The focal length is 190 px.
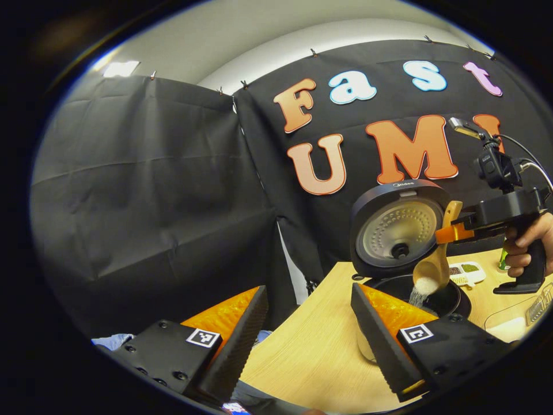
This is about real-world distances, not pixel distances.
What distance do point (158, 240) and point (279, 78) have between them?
1.144 meters

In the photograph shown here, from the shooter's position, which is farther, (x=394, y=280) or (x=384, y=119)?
(x=384, y=119)

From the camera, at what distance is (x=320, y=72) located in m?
0.709

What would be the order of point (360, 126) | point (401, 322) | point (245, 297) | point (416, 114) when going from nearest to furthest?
point (401, 322), point (245, 297), point (416, 114), point (360, 126)

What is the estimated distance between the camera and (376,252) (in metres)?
0.353

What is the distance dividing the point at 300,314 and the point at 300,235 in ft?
2.286

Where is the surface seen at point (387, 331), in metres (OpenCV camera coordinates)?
(0.055, 0.074, 0.062)

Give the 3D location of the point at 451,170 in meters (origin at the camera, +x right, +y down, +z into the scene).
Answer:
(0.673, -0.174, 0.457)

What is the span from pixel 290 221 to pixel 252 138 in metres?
0.641

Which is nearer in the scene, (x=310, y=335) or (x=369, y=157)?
(x=310, y=335)

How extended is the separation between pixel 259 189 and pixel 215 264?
1.887 feet

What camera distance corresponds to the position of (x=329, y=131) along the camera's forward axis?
2.571 ft

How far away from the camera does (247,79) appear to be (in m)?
1.008

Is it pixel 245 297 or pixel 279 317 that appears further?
pixel 279 317

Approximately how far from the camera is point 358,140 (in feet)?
2.306

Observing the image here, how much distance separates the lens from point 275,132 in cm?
100.2

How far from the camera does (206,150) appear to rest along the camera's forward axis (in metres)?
0.817

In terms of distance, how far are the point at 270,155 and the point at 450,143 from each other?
0.950m

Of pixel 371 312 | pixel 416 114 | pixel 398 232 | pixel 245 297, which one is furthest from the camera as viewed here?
pixel 416 114

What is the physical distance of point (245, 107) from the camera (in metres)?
1.065

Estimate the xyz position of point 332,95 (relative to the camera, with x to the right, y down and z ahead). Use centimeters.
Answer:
(25.2, -62.9, 71.6)

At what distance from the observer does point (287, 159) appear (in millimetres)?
1023

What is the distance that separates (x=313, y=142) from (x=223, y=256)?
74.7 centimetres
